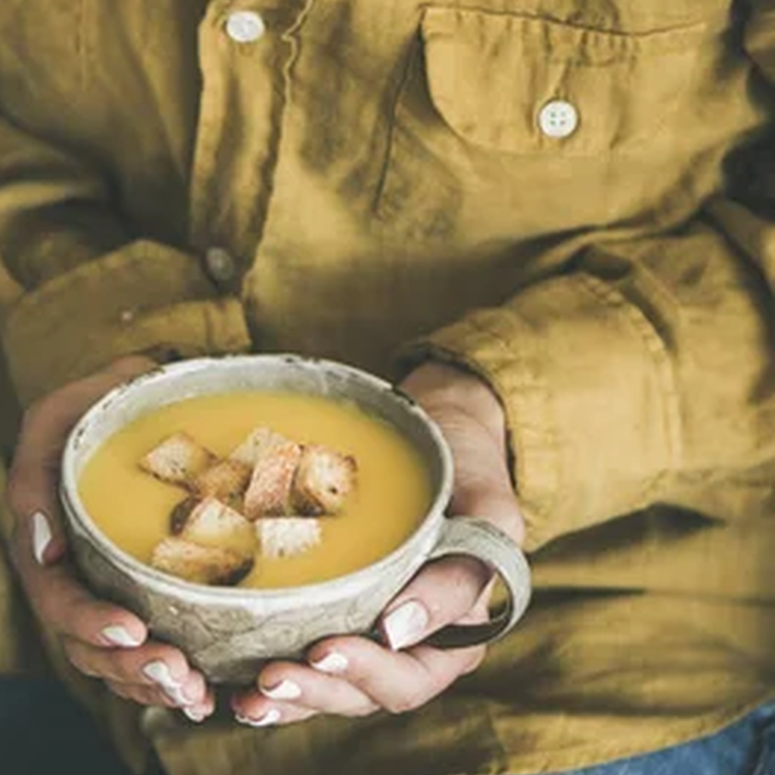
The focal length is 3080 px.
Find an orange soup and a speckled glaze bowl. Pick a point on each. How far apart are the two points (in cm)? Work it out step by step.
Orange soup: at (246, 502), depth ≈ 100.3 cm
Speckled glaze bowl: at (281, 608), depth ≈ 97.3 cm
Gap across the image ≈ 3.4 cm
Depth gap = 100.3 − 97.3 = 3.0 cm
Straight-line distance = √(gap across the image² + depth gap²) = √(3.4² + 3.0²) = 4.5 cm
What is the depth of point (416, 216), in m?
1.183
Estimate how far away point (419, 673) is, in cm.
105.4
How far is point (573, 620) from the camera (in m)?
1.179
